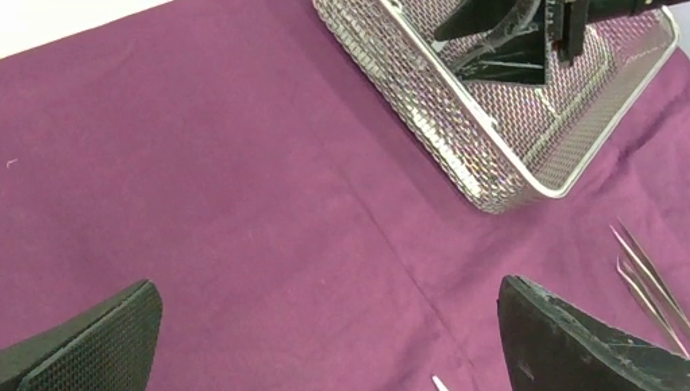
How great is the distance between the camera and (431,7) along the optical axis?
53.9 cm

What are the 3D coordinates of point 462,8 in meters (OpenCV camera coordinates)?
(0.091, -0.144, 0.457)

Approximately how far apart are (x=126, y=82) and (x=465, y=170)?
248 mm

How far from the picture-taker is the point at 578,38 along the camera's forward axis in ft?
1.344

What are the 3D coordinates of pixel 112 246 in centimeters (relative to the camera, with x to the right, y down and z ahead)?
(-13.2, 2.9, 32.5)

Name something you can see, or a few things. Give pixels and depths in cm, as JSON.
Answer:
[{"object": "tray", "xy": [421, 93], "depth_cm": 43.3}, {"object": "tweezers", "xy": [652, 277], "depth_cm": 55.4}]

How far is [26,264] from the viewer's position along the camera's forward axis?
11.77 inches

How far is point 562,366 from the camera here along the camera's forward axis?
0.107m

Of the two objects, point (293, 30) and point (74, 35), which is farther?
point (293, 30)

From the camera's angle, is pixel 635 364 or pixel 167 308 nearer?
pixel 635 364

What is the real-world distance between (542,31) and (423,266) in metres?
0.182

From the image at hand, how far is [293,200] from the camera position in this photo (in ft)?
1.290

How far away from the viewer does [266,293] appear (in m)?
0.360

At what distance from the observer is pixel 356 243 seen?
0.406m

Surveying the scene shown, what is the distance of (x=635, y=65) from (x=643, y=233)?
178 millimetres

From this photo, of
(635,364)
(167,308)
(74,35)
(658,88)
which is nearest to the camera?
(635,364)

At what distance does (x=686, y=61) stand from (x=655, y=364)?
2.596 feet

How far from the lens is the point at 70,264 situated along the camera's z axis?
0.310m
